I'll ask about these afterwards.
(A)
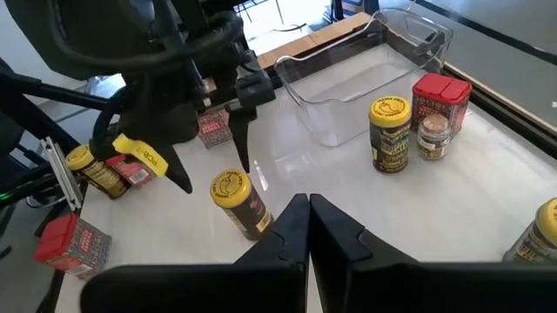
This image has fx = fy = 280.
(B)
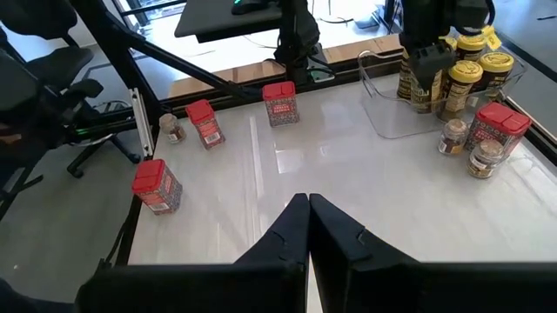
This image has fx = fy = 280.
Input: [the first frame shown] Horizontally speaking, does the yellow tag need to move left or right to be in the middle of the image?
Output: Right.
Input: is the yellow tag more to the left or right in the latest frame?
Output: Right.
